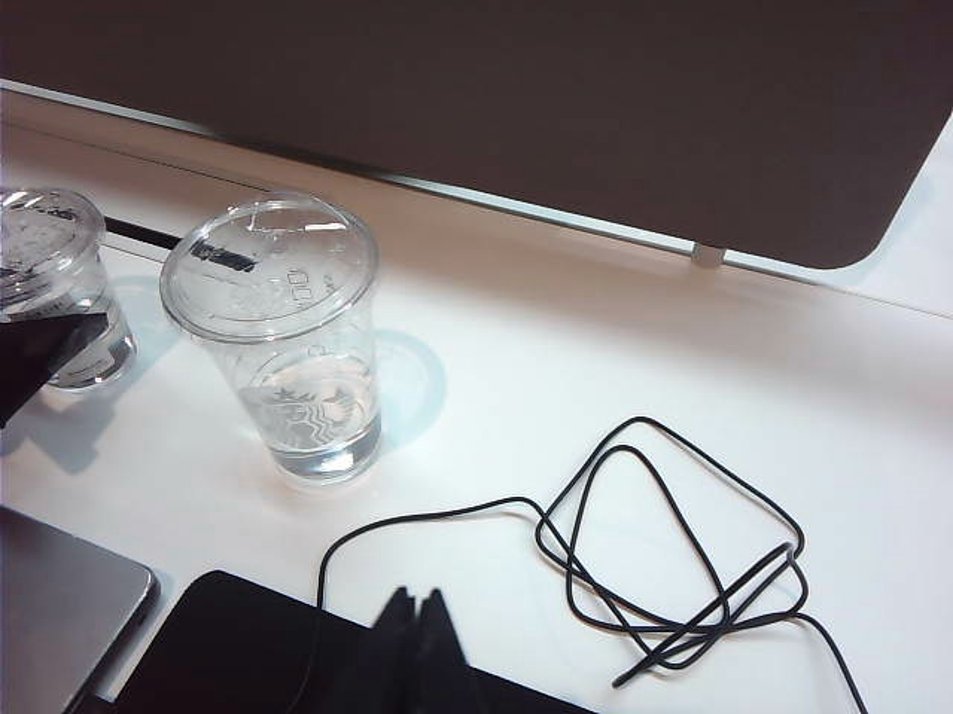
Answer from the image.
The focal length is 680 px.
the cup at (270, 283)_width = 8.4cm.
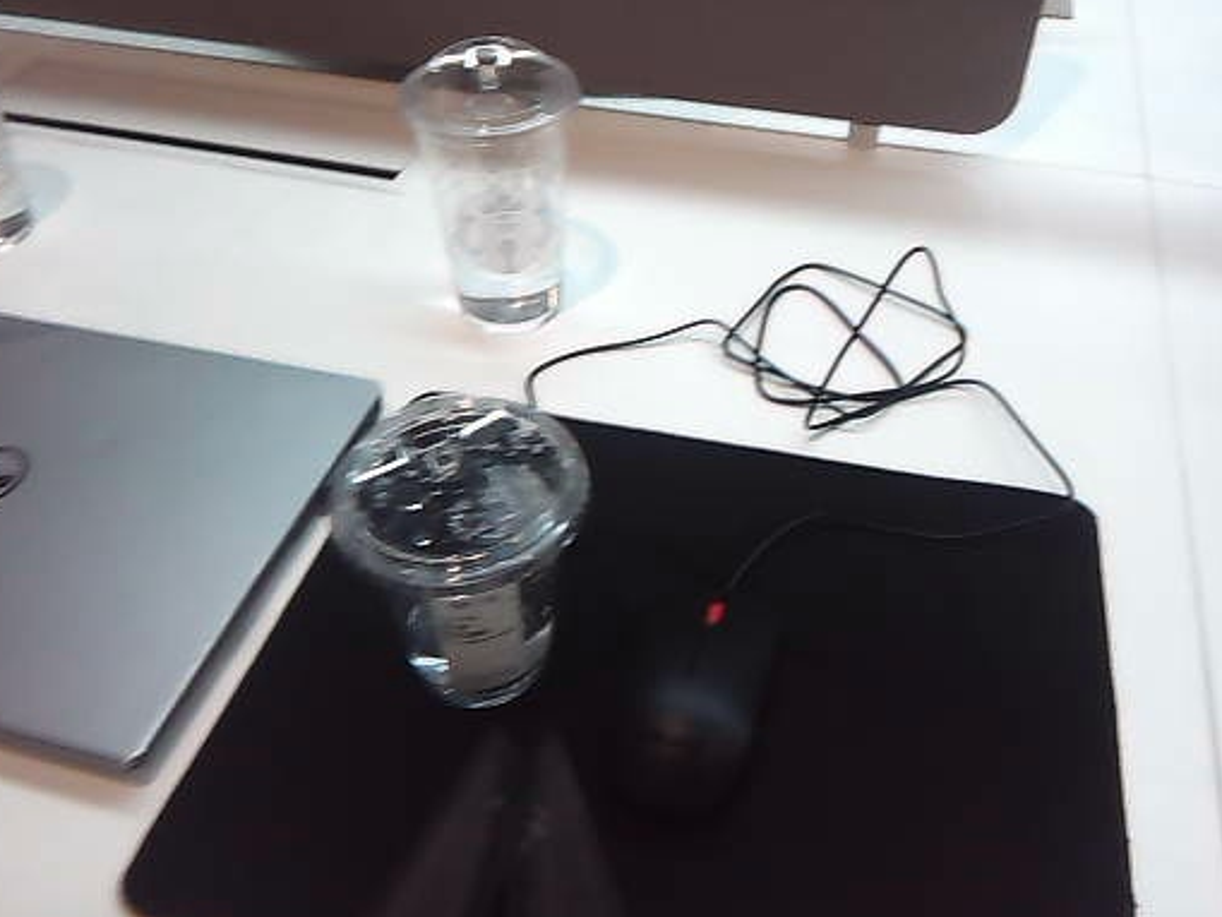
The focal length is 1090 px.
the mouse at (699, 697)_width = 5.0cm.
